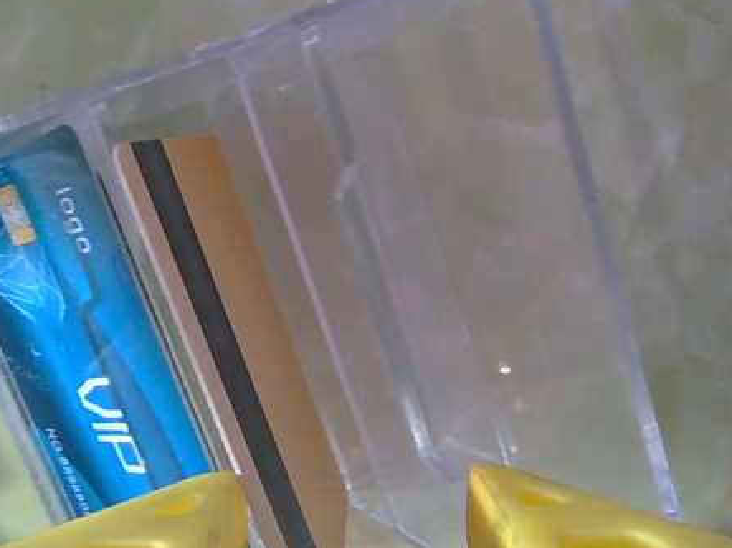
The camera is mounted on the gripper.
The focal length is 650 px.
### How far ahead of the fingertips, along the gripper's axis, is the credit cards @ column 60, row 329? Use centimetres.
3.4 cm.

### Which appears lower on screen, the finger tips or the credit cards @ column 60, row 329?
The finger tips.

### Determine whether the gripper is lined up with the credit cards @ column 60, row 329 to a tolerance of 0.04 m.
No.

